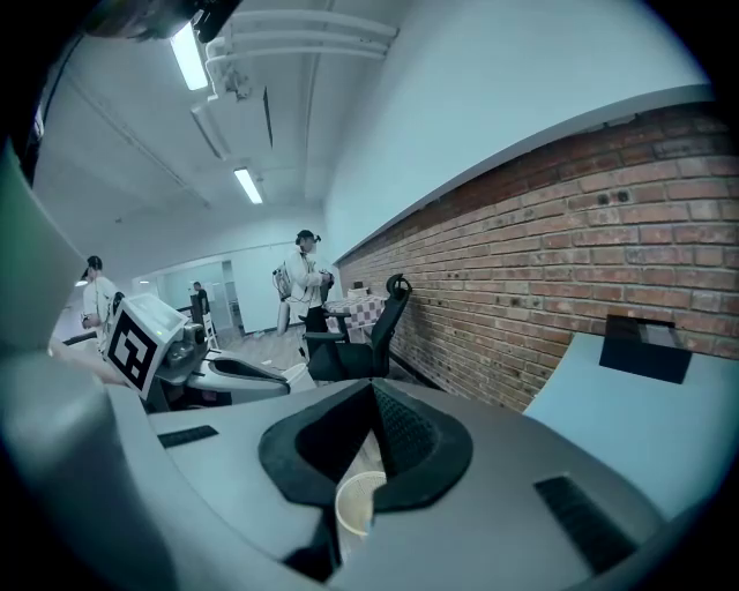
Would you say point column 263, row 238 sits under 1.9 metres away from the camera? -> no
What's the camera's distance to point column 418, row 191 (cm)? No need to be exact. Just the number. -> 90
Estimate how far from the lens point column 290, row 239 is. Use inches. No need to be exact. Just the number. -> 160
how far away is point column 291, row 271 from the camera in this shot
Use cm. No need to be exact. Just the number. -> 160
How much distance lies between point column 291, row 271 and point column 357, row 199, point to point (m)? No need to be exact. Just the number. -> 1.08
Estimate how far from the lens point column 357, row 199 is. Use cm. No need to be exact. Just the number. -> 182
